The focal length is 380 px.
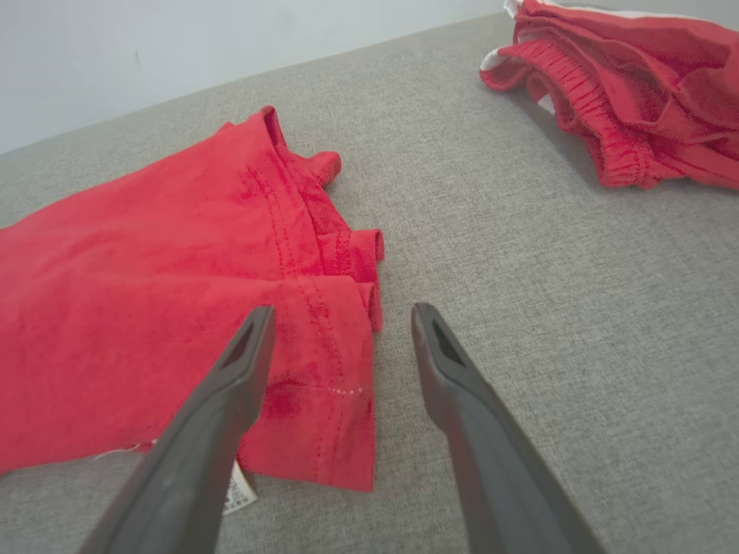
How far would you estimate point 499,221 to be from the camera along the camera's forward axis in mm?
179

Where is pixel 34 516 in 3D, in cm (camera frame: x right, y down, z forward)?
(-12.3, 8.8, 12.2)

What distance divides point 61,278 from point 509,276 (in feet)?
0.596

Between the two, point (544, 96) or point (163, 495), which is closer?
point (163, 495)

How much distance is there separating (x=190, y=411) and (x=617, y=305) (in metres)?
0.154

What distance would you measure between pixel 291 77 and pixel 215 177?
0.552ft

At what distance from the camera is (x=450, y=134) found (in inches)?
8.82

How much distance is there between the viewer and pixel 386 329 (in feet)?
0.493

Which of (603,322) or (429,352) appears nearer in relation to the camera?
(429,352)

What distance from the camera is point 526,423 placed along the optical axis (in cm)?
12.6

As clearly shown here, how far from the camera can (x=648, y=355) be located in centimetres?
13.6

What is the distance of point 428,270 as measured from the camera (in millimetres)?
166

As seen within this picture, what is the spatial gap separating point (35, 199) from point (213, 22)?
319 millimetres

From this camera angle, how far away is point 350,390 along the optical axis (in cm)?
12.0

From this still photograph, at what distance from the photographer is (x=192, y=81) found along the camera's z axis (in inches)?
19.05

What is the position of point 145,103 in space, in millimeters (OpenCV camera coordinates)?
(-290, -226, 489)

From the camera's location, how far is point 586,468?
0.117 meters

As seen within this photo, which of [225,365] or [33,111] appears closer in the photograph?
[225,365]

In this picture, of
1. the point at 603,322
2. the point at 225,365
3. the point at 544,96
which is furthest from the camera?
the point at 544,96

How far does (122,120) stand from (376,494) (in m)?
0.364

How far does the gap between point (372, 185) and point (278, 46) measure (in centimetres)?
38.2

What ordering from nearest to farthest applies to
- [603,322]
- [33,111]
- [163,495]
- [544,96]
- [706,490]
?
1. [163,495]
2. [706,490]
3. [603,322]
4. [544,96]
5. [33,111]

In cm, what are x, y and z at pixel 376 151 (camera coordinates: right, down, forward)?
(0.4, -7.2, 22.2)
